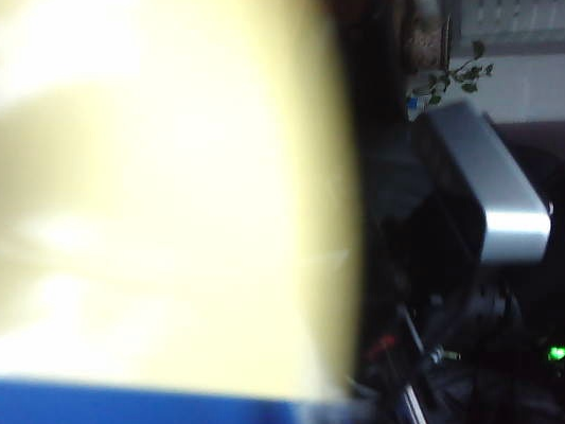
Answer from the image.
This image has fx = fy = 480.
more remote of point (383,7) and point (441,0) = point (441,0)
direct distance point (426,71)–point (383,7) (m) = 0.246
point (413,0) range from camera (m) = 1.035
